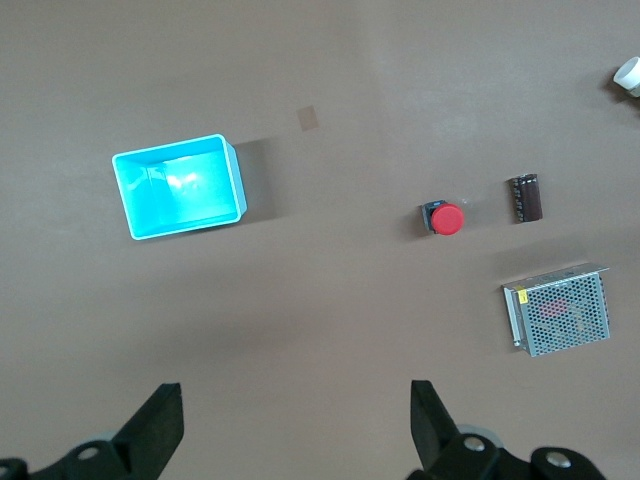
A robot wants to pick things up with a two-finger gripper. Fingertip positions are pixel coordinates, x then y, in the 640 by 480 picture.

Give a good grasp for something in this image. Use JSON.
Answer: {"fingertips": [[433, 239], [448, 195]]}

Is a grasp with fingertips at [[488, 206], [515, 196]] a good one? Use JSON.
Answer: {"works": false, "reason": "finger_hits_object"}

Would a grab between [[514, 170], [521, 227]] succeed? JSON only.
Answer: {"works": true}

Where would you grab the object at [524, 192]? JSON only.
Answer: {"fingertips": [[520, 168], [530, 226]]}

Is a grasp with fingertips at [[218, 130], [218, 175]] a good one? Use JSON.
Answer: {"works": false, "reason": "off_balance"}

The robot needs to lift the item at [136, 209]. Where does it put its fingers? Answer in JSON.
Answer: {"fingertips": [[173, 134], [180, 163]]}

